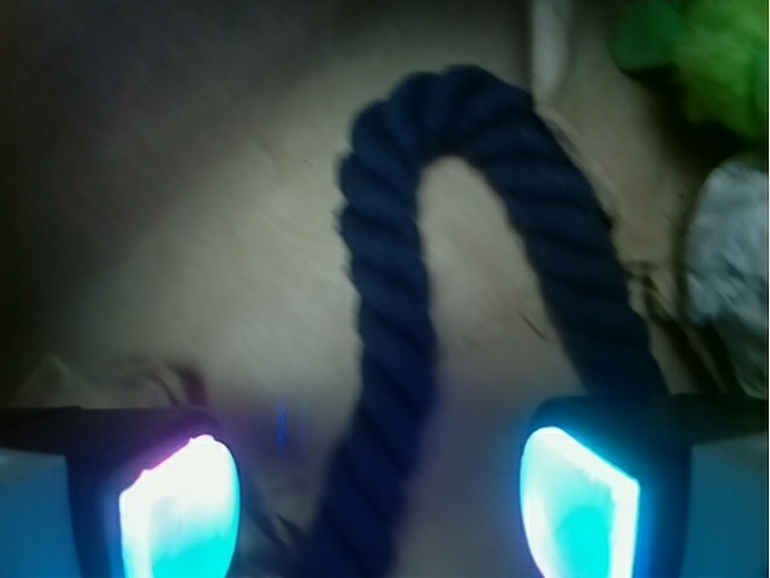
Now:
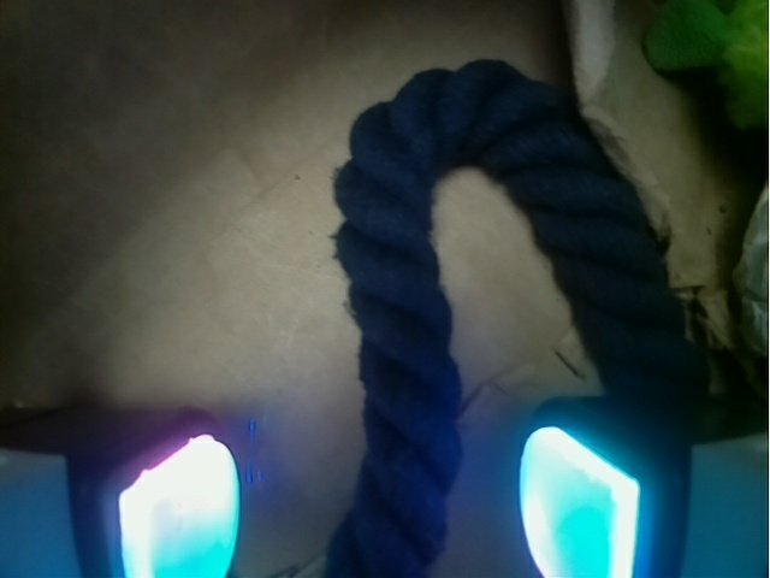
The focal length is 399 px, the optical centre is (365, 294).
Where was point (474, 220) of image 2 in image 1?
[455, 201]
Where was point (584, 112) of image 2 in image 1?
[537, 111]
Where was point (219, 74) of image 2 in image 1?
[243, 75]
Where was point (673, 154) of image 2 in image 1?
[633, 145]
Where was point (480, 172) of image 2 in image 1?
[461, 160]
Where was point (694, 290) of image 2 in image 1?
[644, 266]
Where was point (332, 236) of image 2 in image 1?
[334, 212]
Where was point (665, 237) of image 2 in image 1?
[612, 217]
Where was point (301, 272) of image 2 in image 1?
[309, 242]
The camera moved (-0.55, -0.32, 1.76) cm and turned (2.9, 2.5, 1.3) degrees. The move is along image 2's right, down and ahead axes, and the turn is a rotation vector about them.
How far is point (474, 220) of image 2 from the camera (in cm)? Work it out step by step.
Same point in image 1: (455, 201)
Lens distortion: small
With the camera's turn undone = (455, 201) rotated by (-2.9, -2.5, -1.3) degrees = (434, 221)
Disparity in x = 434 - 474 = -40 px
Pixels from centre = 434 - 365 = 69 px
Depth = (focal length * move right - pixels from centre * move ahead) / disparity = (399 * (-0.55) - 69 * 1.76) / (-40) = (-219.45 - 121.44) / (-40) = -340.89 / (-40) = 8.5 cm
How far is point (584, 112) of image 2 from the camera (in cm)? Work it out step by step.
Same point in image 1: (537, 111)
Lens distortion: too large to triangulate
Estimated depth: about 6.3 cm
